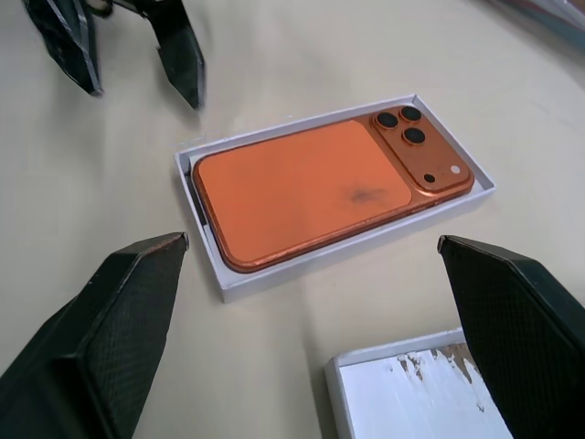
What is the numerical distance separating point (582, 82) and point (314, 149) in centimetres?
24.5

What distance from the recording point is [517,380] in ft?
0.22

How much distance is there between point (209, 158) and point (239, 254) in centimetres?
6.9

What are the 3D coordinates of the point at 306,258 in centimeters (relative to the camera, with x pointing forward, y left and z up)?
(19.7, -1.0, -2.1)

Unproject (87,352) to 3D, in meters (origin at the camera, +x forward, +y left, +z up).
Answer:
(0.054, 0.030, -0.020)

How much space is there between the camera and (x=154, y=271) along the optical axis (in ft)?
0.26

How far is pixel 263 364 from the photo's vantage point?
17.2cm

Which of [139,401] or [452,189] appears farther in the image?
[452,189]

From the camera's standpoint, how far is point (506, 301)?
0.07m

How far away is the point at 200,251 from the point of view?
20.4 cm

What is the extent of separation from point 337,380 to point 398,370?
0.099 ft

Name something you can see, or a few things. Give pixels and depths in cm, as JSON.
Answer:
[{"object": "shallow white box", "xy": [207, 154], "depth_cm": 23.8}]

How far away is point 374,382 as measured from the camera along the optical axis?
0.16 meters

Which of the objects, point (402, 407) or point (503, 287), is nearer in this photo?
point (503, 287)

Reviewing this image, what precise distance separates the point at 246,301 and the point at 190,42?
16.7 centimetres

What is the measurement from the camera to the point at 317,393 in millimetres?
166

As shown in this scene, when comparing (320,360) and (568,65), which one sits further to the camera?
(568,65)

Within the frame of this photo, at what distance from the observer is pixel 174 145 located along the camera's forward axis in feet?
0.80
